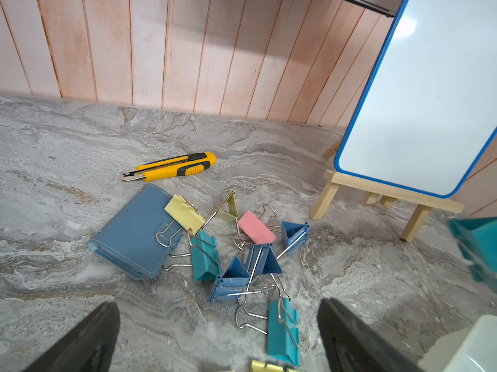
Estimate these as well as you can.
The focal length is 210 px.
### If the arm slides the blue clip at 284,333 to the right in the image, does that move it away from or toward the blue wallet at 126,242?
away from

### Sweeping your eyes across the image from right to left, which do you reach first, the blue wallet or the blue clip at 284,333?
the blue clip

